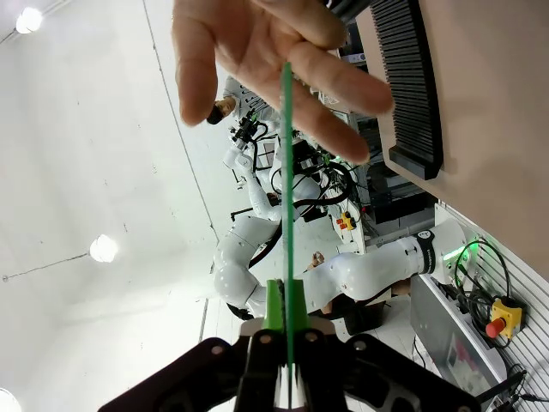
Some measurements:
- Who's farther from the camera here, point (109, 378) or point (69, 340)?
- Point (69, 340)
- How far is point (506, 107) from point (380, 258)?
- Approx. 0.53 meters
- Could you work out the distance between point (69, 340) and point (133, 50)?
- Approx. 4.61 meters
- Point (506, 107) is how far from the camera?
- Approx. 0.34 meters
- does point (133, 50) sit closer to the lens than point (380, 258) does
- No
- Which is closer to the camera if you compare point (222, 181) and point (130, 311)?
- Point (130, 311)
